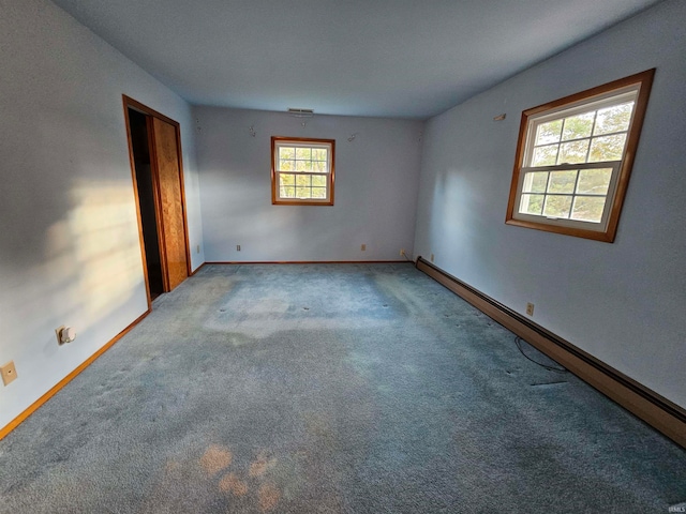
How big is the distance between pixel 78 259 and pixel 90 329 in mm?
550

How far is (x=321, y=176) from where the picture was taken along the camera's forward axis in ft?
16.0

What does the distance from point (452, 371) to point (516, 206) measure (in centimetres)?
182

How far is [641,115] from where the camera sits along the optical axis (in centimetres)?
181

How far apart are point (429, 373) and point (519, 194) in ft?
6.61

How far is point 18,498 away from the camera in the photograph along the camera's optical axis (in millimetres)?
1228

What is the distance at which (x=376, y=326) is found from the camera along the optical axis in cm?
289

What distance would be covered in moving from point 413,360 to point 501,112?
2.75 m

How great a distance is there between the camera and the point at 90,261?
2219mm

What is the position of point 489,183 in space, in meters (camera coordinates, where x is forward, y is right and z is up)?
(3.29, 1.67, 0.84)

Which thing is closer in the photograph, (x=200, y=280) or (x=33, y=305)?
(x=33, y=305)

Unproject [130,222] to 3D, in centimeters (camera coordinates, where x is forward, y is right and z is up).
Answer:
(274, -203, 33)

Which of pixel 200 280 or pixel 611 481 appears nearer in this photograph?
pixel 611 481

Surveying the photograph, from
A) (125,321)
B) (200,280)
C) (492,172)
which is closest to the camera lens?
(125,321)

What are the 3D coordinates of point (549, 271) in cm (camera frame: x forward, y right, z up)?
(251, 180, -13)

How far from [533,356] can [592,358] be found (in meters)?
0.39

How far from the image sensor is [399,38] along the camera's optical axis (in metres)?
2.21

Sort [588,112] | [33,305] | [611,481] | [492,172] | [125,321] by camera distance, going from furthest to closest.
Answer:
[492,172] > [125,321] > [588,112] > [33,305] > [611,481]

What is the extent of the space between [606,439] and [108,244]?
147 inches

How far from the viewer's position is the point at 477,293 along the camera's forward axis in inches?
135

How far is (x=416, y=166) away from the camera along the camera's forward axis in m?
5.06

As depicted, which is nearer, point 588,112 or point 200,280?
point 588,112

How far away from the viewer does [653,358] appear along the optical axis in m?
1.76
